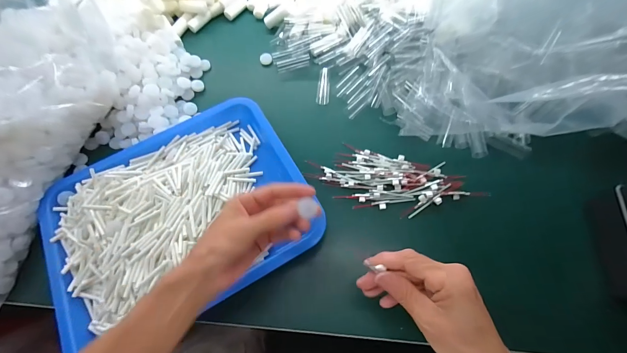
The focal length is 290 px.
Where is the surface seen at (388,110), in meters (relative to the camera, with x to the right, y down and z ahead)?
(0.119, -0.104, 0.456)

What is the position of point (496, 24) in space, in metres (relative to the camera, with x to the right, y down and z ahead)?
(0.261, -0.217, 0.411)

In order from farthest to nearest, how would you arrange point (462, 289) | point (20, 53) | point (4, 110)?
point (20, 53) → point (4, 110) → point (462, 289)

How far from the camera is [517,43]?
40.9cm

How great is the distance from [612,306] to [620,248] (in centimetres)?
7.1

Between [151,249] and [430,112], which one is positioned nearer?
[151,249]

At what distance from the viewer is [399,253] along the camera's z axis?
26.2 centimetres

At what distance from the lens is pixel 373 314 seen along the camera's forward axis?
0.376 meters

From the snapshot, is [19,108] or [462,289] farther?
[19,108]

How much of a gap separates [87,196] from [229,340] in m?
0.612

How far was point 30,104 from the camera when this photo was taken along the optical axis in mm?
377

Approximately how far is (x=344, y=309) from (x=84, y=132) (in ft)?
1.497

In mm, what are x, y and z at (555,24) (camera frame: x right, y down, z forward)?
(321, -201, 381)

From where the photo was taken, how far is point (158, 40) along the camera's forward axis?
495 millimetres

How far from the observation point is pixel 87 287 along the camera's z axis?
0.356 m

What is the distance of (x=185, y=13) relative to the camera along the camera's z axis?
55.0 cm

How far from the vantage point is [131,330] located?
261 mm

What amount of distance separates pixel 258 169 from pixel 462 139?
30.1cm

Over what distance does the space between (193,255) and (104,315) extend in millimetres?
180

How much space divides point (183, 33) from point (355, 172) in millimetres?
432

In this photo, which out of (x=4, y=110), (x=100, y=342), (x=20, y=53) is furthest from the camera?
(x=20, y=53)

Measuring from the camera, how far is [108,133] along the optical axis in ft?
1.500
